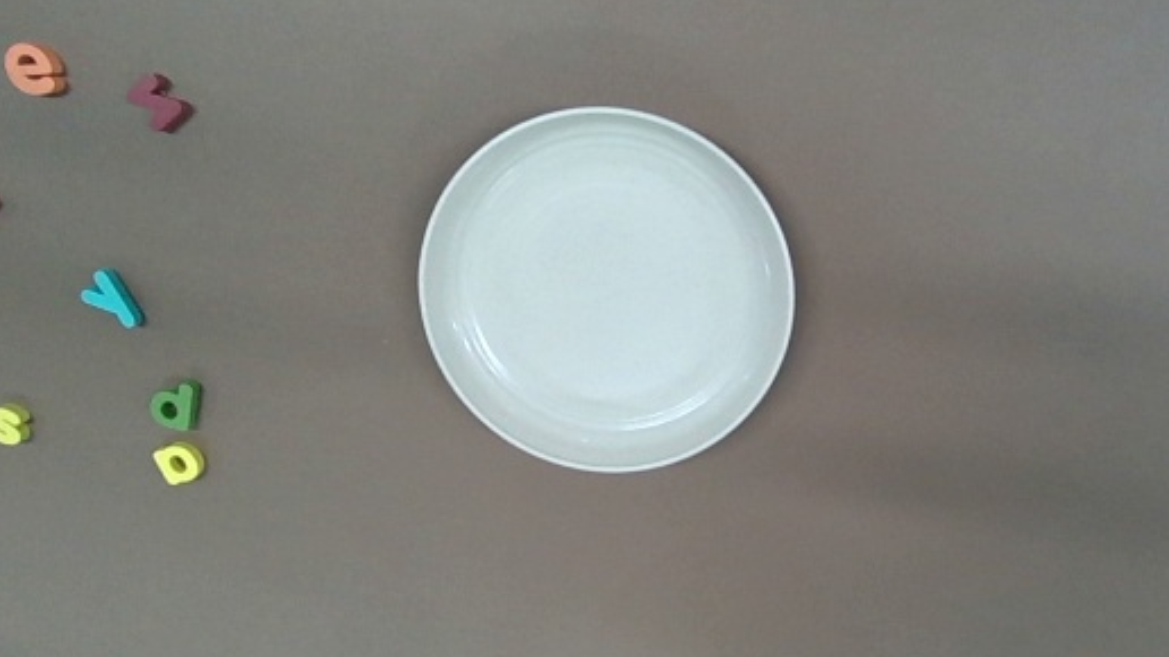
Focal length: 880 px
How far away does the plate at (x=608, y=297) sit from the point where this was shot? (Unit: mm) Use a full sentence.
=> The depth of the plate at (x=608, y=297) is 484 mm.
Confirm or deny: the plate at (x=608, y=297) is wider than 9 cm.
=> yes
